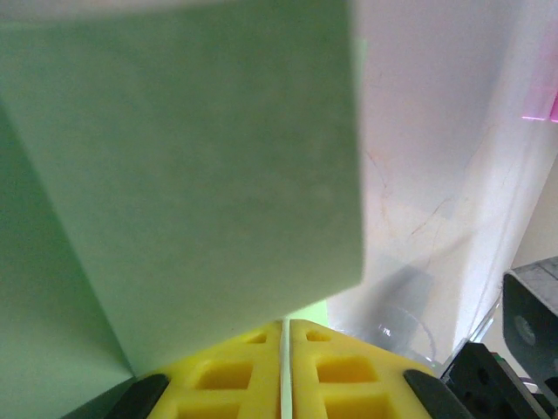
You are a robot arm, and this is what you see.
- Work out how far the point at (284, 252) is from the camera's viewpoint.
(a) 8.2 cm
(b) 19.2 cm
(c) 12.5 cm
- a
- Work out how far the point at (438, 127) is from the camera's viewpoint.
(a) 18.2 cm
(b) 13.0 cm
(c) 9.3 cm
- b
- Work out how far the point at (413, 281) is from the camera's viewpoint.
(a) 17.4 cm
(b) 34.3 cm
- a
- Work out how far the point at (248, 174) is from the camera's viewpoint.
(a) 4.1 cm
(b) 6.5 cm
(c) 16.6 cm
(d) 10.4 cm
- b
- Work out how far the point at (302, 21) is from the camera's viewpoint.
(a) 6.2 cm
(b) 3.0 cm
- a
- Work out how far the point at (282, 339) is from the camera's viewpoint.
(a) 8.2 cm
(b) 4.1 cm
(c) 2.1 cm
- a
